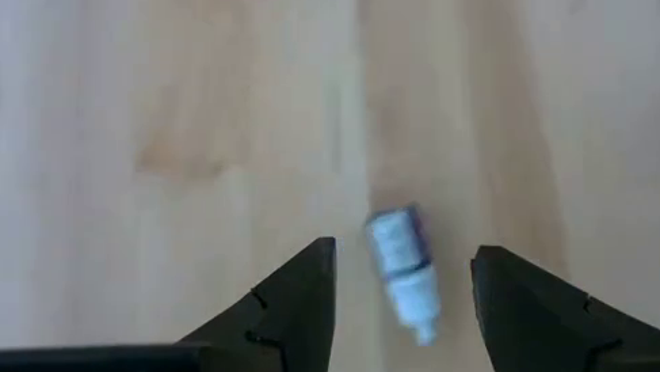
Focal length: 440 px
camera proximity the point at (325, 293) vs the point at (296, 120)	The point at (325, 293)
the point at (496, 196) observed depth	171 mm
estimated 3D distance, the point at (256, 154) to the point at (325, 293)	99 mm
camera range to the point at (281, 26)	181 mm
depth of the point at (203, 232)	171 mm
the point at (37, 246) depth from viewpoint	172 mm
